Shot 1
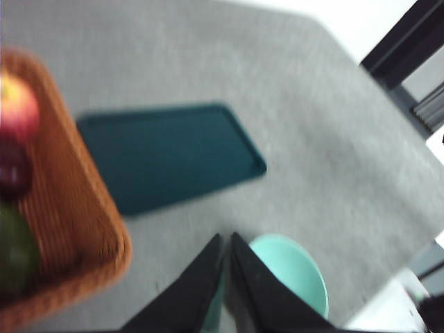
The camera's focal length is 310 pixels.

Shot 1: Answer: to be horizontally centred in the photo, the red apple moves right.
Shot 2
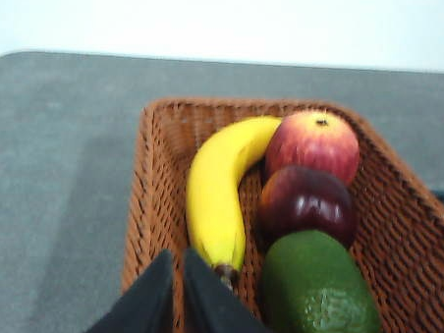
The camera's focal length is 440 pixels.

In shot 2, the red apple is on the right.
